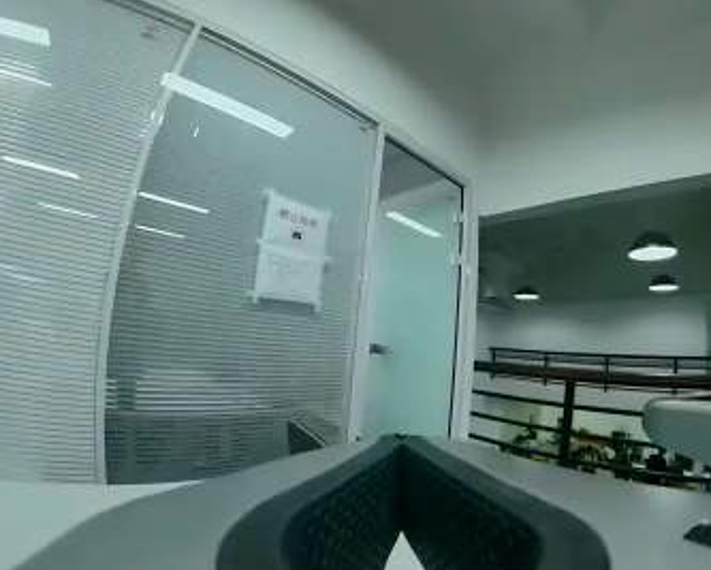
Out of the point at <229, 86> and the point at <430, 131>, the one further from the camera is the point at <430, 131>.
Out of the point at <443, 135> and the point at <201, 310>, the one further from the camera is the point at <443, 135>.
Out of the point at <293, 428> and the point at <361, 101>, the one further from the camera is the point at <361, 101>.
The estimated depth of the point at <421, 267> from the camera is 257 centimeters.
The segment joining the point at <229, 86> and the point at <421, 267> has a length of 185 centimeters.
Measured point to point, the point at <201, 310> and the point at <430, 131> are 188 centimeters apart.
